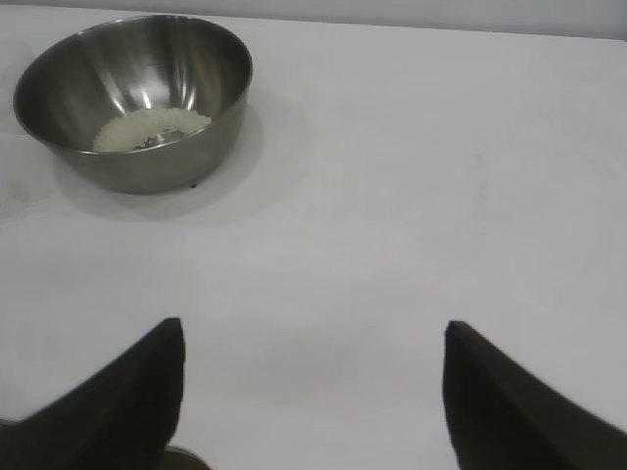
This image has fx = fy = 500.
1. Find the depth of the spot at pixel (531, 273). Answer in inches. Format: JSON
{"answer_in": 15.3}
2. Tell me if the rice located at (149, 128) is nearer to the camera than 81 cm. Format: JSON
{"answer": true}
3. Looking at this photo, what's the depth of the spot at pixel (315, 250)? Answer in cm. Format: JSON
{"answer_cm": 40.4}
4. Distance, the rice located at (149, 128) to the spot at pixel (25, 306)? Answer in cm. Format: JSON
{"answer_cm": 20.2}
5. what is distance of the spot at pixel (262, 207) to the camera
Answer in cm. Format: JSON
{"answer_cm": 43.6}
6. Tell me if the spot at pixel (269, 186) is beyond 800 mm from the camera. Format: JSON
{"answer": false}
